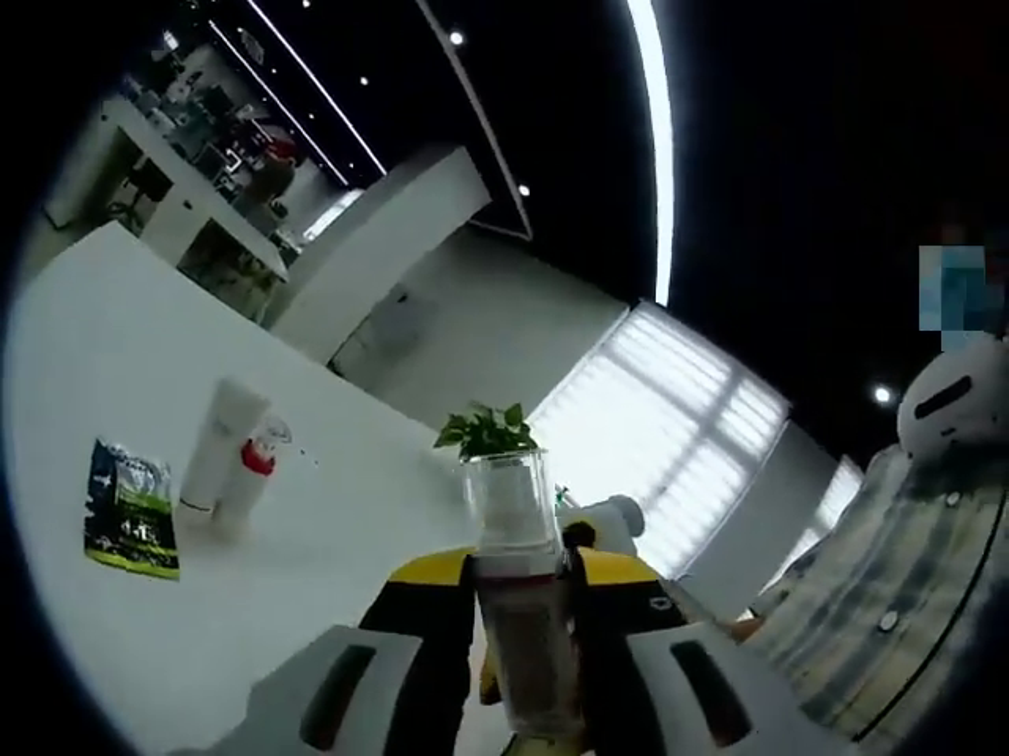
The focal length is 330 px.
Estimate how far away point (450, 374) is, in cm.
299.7
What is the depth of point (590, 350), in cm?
278.0
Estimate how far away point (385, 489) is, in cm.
71.8
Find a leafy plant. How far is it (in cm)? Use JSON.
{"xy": [484, 432], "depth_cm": 105.4}
